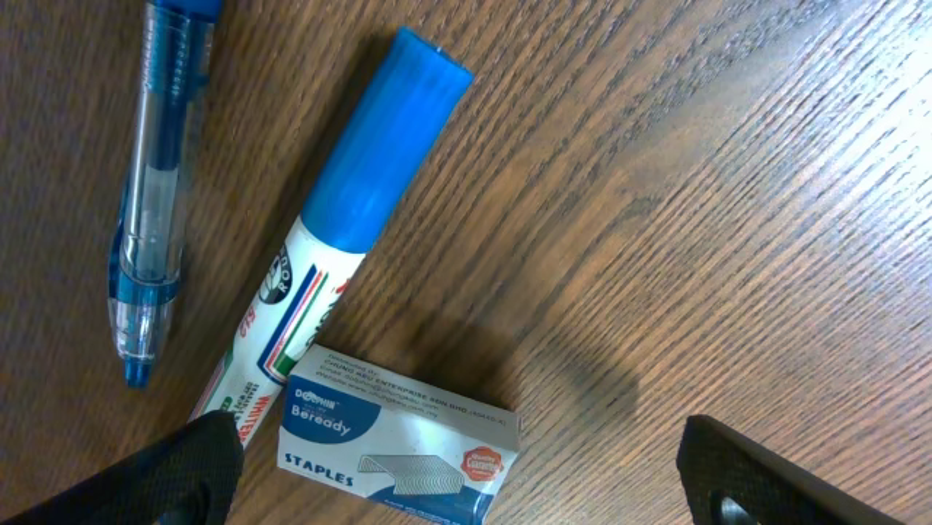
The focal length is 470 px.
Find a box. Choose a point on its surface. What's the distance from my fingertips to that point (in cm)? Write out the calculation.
Where the fingertips would meet: pixel (460, 435), depth ≈ 9.5 cm
Box: pixel (383, 436), depth ≈ 10.2 cm
Forward = object depth − fingertip depth = 10.2 − 9.5 = 0.7 cm
Right of the fingertips ≈ -1.7 cm
Down from the fingertips ≈ 0.3 cm
Straight-line distance = √(forward² + right² + down²) = √(0.7² + (-1.7)² + 0.3²) = 1.9 cm
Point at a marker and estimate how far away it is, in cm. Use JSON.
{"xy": [415, 89], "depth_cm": 7.6}
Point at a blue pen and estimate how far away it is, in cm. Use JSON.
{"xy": [143, 267], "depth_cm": 10.1}
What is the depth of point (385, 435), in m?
0.102
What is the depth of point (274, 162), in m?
0.098
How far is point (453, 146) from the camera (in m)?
0.092
